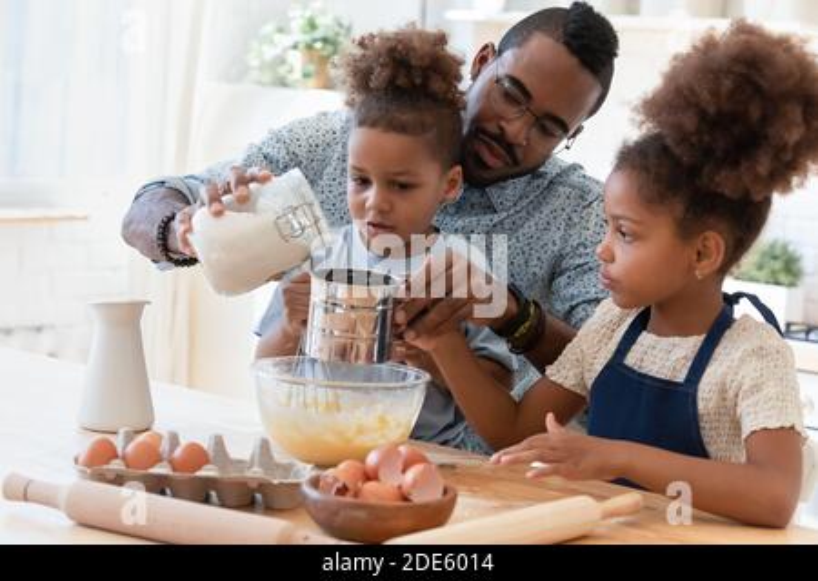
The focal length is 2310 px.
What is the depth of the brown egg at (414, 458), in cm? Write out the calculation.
Edges: (402, 461), (430, 461)
Physical size ≈ 3.2 cm
Size in pixels = 430 - 402 = 28 px
Depth = focal length · physical size / size in pixels = 2310 · 3.2 / 28 = 264.0 cm
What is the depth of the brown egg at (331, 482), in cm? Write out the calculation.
Edges: (318, 486), (348, 486)
Physical size ≈ 3.4 cm
Size in pixels = 348 - 318 = 30 px
Depth = focal length · physical size / size in pixels = 2310 · 3.4 / 30 = 261.8 cm
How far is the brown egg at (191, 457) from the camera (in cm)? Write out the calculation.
Edges: (168, 459), (209, 459)
Physical size ≈ 4.7 cm
Size in pixels = 209 - 168 = 41 px
Depth = focal length · physical size / size in pixels = 2310 · 4.7 / 41 = 264.8 cm
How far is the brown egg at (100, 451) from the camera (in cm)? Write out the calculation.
Edges: (78, 457), (118, 457)
Physical size ≈ 4.6 cm
Size in pixels = 118 - 78 = 40 px
Depth = focal length · physical size / size in pixels = 2310 · 4.6 / 40 = 265.6 cm
